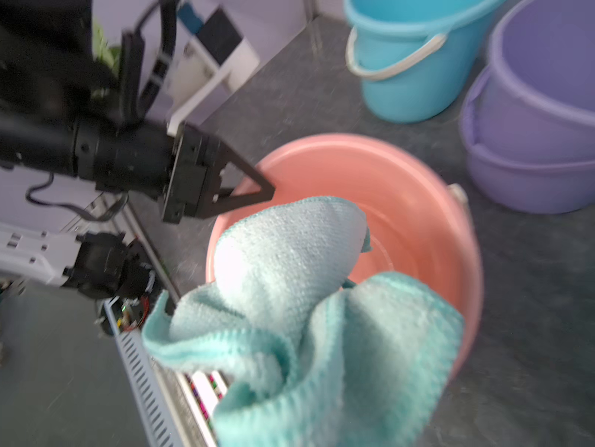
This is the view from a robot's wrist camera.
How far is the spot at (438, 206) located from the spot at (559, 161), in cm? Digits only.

17.7

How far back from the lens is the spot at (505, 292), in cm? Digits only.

33.9

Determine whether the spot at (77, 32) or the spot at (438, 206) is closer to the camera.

spot at (77, 32)

